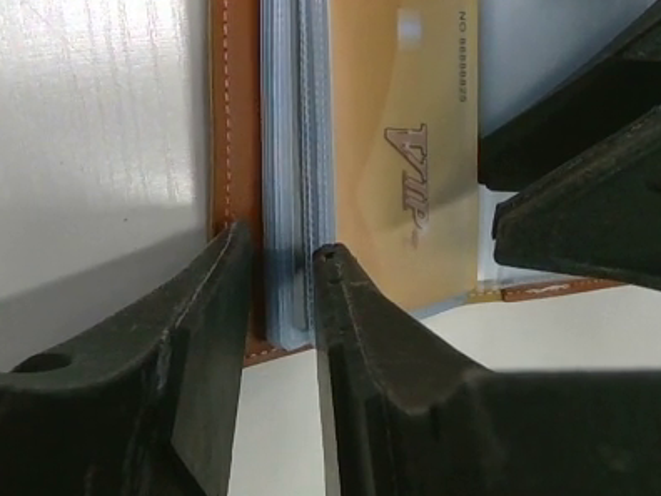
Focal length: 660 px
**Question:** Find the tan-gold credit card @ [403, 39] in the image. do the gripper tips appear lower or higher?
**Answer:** Lower

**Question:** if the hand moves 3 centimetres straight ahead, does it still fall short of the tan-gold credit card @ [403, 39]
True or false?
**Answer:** True

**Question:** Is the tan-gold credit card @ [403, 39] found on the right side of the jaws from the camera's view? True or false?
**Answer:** True

